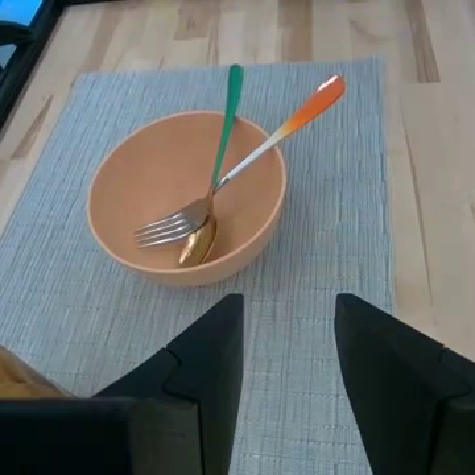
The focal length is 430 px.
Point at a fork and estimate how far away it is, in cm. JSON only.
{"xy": [164, 231], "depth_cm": 34.7}
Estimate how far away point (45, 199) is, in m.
0.42
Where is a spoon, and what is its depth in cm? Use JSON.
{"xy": [195, 250], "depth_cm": 33.7}
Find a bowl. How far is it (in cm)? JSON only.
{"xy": [155, 170], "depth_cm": 36.1}
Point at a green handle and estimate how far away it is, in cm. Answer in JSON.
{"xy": [228, 116], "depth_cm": 33.7}
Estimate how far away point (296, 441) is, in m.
0.28
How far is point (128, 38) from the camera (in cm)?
55.0
